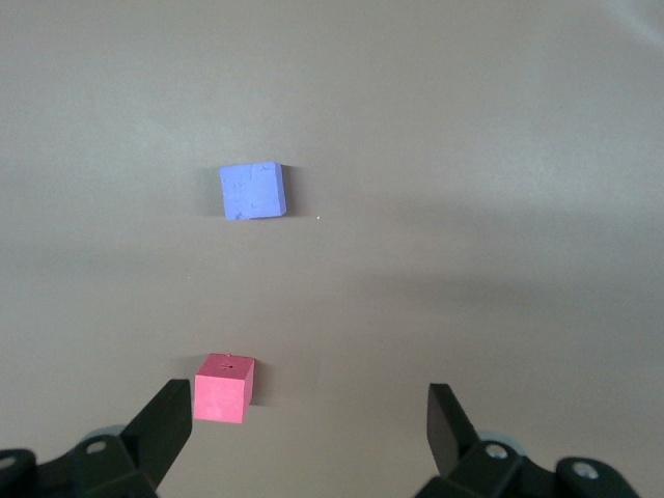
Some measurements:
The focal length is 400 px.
[request] Current distance from fingertips to the red-pink cube, in centimetres? Round it. Answer 'none' if you can't see it.
[reply] Roughly 36 centimeters
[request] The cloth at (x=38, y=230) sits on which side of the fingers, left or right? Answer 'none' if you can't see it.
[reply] none
